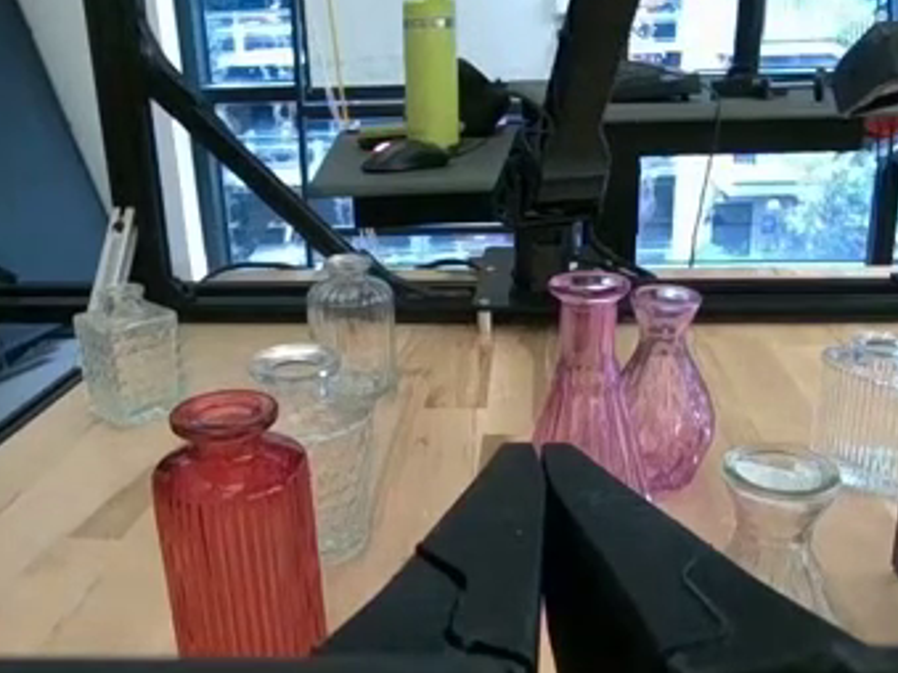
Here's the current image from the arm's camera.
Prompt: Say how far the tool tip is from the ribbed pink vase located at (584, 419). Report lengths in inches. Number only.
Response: 11.0

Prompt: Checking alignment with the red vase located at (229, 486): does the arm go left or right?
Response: left

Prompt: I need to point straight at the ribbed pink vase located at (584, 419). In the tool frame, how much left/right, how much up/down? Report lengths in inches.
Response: 1.6 right and 4.6 down

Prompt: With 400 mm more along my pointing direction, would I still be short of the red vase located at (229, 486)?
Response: No.

